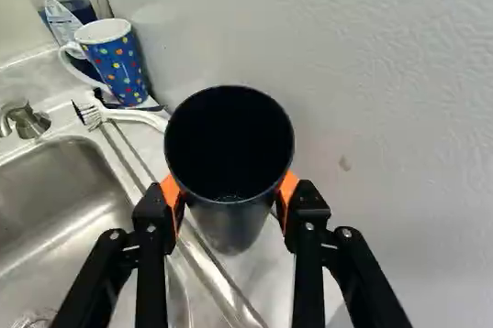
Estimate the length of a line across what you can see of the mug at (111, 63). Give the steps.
Real size ≈ 12.6 cm
Edge pixels: (71, 72), (138, 58)
Size in the image = √((138 − 71)² + (72 − 58)²) = 68 px
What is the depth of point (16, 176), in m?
0.377
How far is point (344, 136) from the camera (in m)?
0.148
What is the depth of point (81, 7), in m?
0.371
